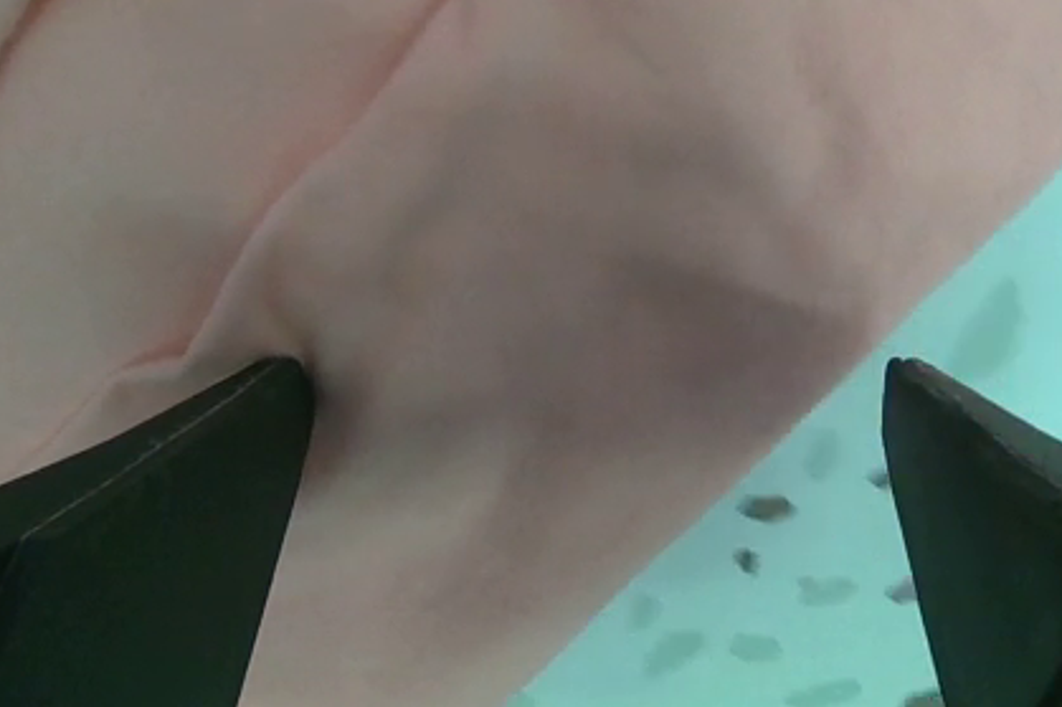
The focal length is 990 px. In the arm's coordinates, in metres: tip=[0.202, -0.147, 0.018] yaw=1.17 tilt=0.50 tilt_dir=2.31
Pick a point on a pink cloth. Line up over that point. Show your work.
Pink cloth: pixel (523, 13)
Where the gripper would land: (578, 349)
Error right in the image ≈ -0.007 m
Error up in the image ≈ 0.052 m
Image right, in the arm's axes = (cos(yaw), sin(yaw)) = (cos(1.17), sin(1.17)) = (0.390, 0.921)
Image up, in the arm's axes = (-sin(yaw), cos(yaw)) = (-0.921, 0.390)
Move = error right * image right + error up * image up = -0.007 * (0.390, 0.921) + 0.052 * (-0.921, 0.390) = (-0.051, 0.014) m
Goal = tip + move = (0.202, -0.147) + (-0.051, 0.014) = (0.151, -0.133) m
Distance to move = sqrt((-0.051)^2 + 0.014^2) = 0.053 m
Lined up before the move (within 0.02 m)? 0.053 >= 0.02, so no
